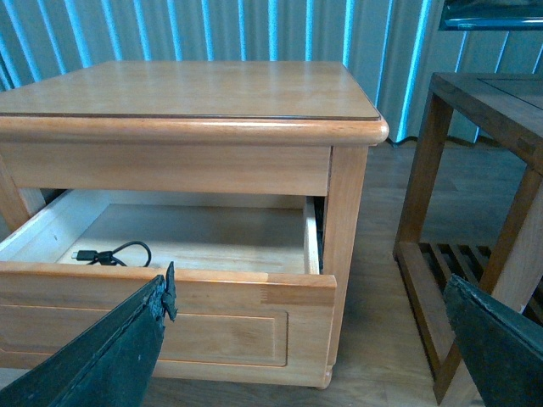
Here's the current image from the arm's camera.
Judging by depth only, is the point at (111, 253) nearer to the viewer than the spot at pixel (323, 178)? Yes or no?
No.

Compute the norm of the vector from the darker wooden stand at (424, 170) to the point at (111, 253).
25.4 inches.

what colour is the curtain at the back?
blue-teal

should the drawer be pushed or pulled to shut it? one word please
pushed

Estimate how far the drawer at (255, 292) lies from the spot at pixel (109, 121) in the physical scene.
8.8 inches.

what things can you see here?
a wooden table with an open drawer, a black cable-like item, a darker wooden stand and a curtain behind them.

Which is further off, the drawer at (255, 292) or the darker wooden stand at (424, 170)?
The darker wooden stand.

